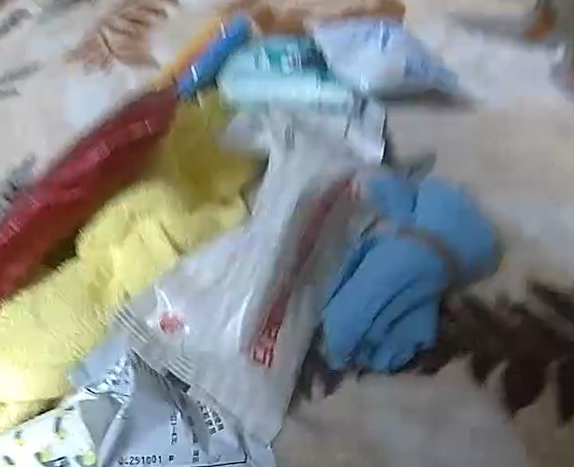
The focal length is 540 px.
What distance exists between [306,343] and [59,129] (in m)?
0.272

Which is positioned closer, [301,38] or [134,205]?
[134,205]

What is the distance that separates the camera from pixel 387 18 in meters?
0.320

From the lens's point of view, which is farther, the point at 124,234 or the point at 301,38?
the point at 301,38

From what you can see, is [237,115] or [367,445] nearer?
[367,445]

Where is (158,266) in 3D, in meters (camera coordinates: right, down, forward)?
(-0.052, 0.013, 0.215)

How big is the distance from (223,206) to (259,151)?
0.033m

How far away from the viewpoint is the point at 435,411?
0.177 meters

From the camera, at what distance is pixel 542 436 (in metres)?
0.161

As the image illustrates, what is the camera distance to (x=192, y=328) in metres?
0.188

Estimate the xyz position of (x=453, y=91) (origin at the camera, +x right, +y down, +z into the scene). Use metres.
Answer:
(0.089, -0.076, 0.265)

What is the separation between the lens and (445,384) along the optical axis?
0.182 metres

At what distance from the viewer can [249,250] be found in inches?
7.67

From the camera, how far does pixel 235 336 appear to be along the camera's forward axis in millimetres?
184

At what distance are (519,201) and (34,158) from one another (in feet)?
1.032

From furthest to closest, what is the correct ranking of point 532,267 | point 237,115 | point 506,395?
point 237,115, point 532,267, point 506,395

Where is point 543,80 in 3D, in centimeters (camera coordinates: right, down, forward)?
(13.6, -8.6, 25.1)

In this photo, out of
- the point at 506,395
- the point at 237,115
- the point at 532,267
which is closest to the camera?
the point at 506,395

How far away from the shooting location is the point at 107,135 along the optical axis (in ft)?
0.704

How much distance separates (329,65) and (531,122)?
103mm

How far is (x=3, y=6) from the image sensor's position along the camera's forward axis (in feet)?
2.125

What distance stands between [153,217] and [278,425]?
97mm
